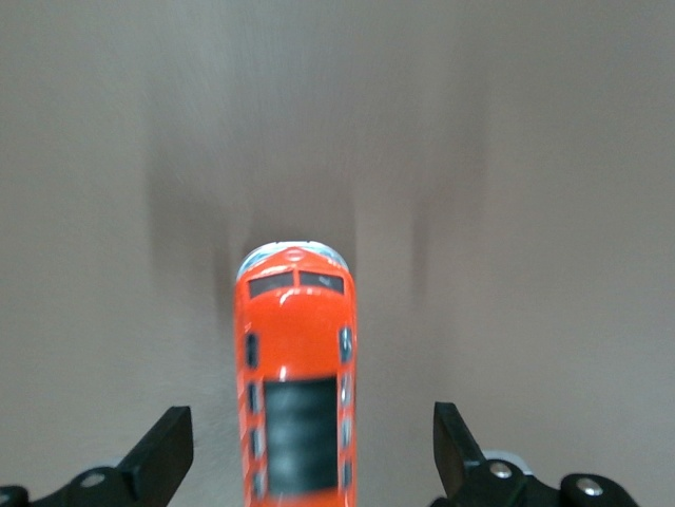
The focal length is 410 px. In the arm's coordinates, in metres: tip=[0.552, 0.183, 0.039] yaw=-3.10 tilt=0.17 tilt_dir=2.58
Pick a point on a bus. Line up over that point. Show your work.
Bus: at (299, 370)
Spot straight below the gripper: (315, 412)
Error right in the image ~ -0.006 m
Error up in the image ~ 0.025 m
Image right, in the arm's axes = (cos(yaw), sin(yaw)) = (cos(-3.10), sin(-3.10)) = (-0.999, -0.042)
Image up, in the arm's axes = (-sin(yaw), cos(yaw)) = (0.042, -0.999)
Move = error right * image right + error up * image up = -0.006 * (-0.999, -0.042) + 0.025 * (0.042, -0.999) = (0.007, -0.025) m
Goal = tip + move = (0.552, 0.183) + (0.007, -0.025) = (0.559, 0.158) m
Length of the move = sqrt(0.007**2 + (-0.025)**2) = 0.026 m
Lined up before the move (within 0.02 m)? 0.026 >= 0.02, so no
